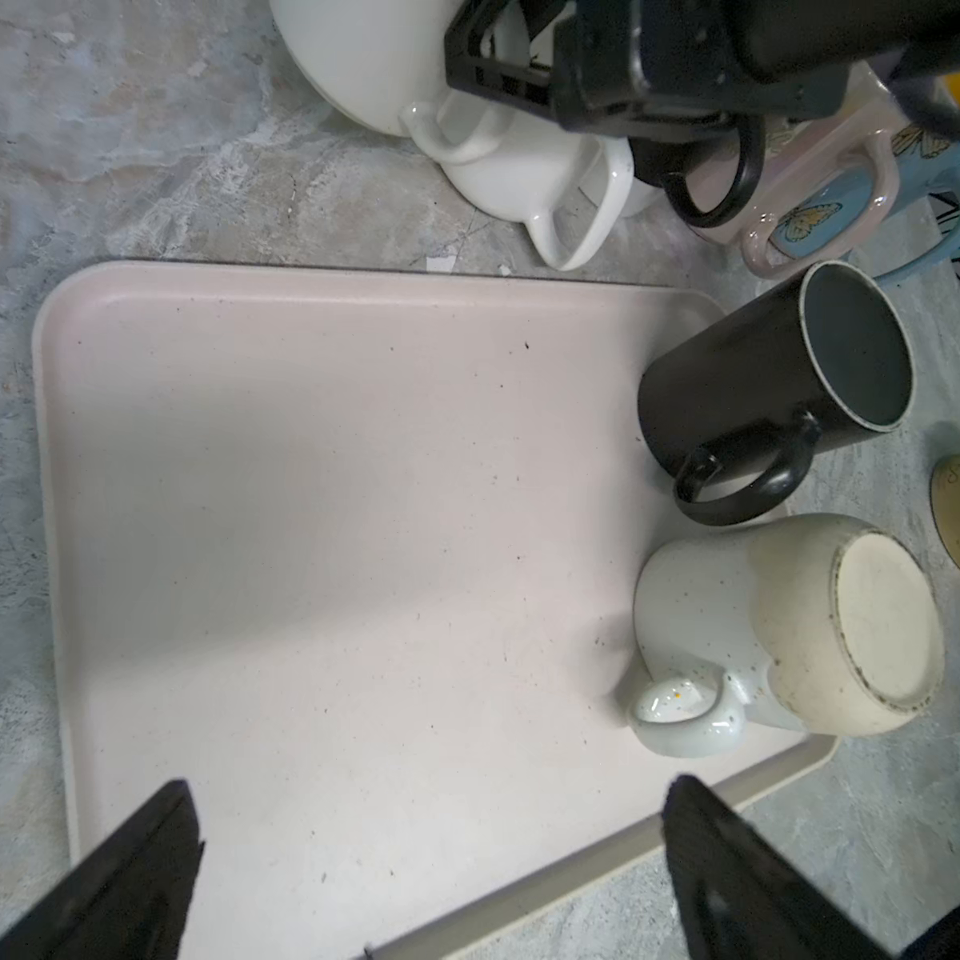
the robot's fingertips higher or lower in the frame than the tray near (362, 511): lower
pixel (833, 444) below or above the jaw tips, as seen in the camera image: above
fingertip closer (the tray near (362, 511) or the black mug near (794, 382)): tray
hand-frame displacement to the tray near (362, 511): left: 27 mm / down: 26 mm / forward: 150 mm
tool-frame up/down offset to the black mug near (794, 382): up: 23 mm
